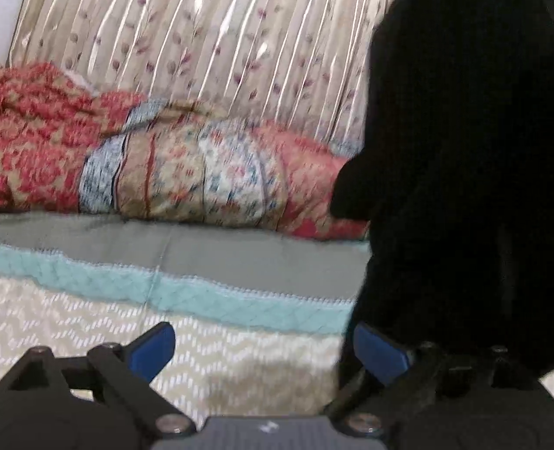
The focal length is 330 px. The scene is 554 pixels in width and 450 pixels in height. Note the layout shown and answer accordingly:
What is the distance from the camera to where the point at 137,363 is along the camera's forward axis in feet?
0.333

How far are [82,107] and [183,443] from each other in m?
1.040

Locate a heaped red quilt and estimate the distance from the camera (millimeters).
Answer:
(21, 139), 606 millimeters

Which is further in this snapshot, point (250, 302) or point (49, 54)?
point (49, 54)

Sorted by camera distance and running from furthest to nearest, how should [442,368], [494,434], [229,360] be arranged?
[229,360]
[442,368]
[494,434]

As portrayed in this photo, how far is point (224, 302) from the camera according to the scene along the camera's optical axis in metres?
0.472

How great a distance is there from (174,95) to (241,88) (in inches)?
10.48

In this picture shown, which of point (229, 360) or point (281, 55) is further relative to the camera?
point (281, 55)

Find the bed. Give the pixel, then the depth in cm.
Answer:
(86, 300), 38.9 cm

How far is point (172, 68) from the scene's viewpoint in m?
1.121

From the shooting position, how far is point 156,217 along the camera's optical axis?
63.3cm

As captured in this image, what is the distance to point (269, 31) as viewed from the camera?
3.722 feet

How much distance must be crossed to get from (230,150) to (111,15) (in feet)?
2.960

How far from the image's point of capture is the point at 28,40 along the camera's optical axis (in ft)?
2.978

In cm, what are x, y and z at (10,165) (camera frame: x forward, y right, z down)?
(52.6, -58.2, -14.5)

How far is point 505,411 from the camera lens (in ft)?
0.165

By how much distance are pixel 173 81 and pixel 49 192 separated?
781 mm

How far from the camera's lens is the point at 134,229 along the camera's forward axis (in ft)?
1.942

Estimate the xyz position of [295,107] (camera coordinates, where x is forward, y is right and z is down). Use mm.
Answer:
(1301, 78, -493)

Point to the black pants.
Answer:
[479, 169]
